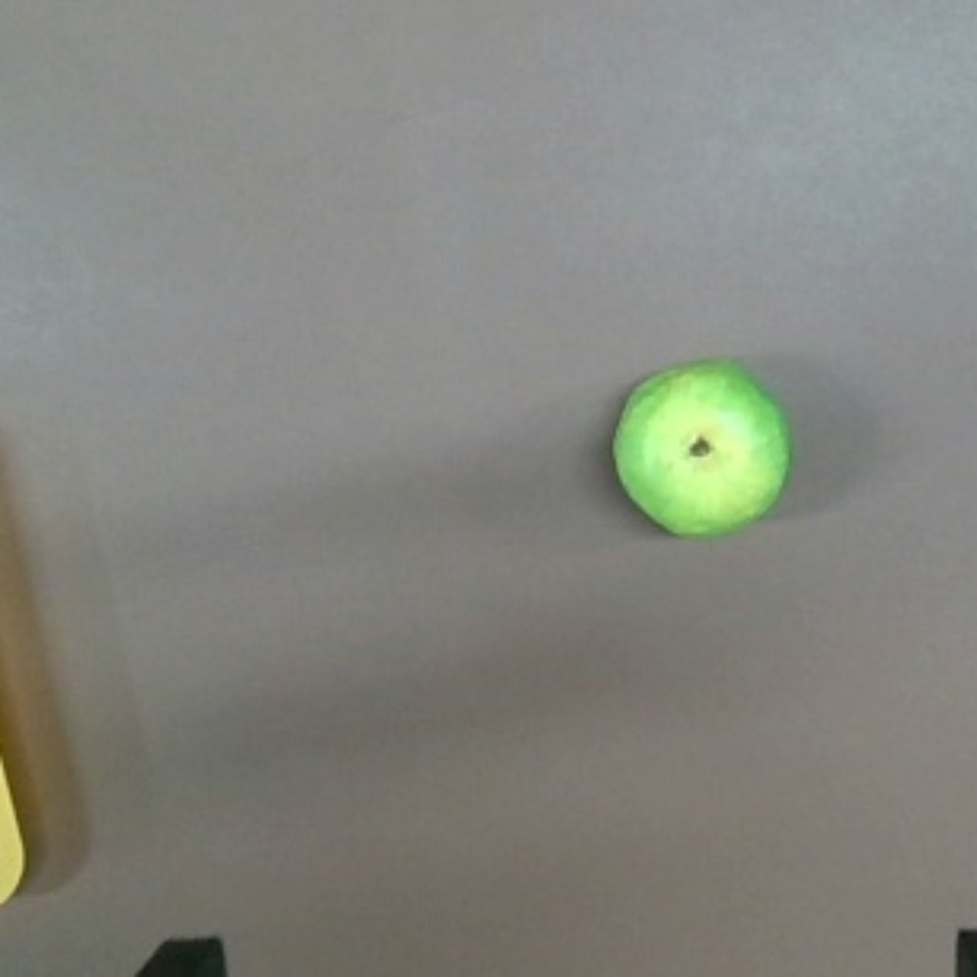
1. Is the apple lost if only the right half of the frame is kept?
No.
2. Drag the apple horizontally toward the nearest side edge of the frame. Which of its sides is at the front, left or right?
Right.
